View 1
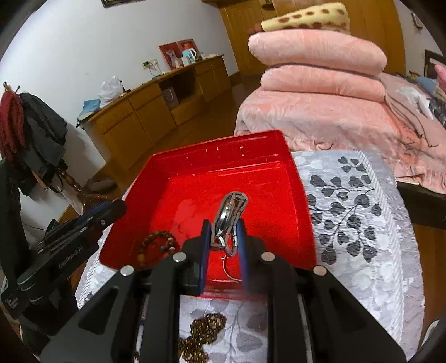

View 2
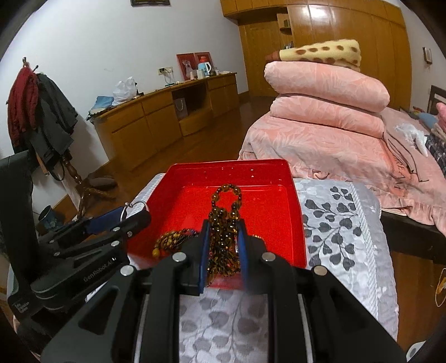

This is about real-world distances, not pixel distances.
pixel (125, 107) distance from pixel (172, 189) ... 132.8 cm
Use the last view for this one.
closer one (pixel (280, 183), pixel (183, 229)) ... Pixel (183, 229)
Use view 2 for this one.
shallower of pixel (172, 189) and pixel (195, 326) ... Pixel (195, 326)
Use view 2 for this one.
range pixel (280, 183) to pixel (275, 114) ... 61.6 cm
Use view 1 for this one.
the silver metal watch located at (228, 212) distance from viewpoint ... 12.1 cm
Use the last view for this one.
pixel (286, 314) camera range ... 4.4 cm
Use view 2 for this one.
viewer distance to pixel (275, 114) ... 82.7 cm
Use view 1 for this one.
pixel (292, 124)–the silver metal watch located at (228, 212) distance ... 56.7 cm
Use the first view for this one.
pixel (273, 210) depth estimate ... 23.7 cm
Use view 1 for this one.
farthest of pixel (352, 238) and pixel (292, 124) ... Pixel (292, 124)
